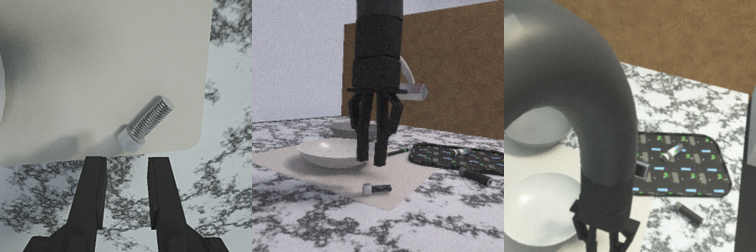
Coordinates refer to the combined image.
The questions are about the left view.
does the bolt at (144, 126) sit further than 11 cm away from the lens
Yep
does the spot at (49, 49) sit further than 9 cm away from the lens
Yep
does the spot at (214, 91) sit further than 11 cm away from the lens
Yep
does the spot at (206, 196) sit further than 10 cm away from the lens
Yep
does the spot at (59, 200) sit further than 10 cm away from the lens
Yep
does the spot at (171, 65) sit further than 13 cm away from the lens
Yep
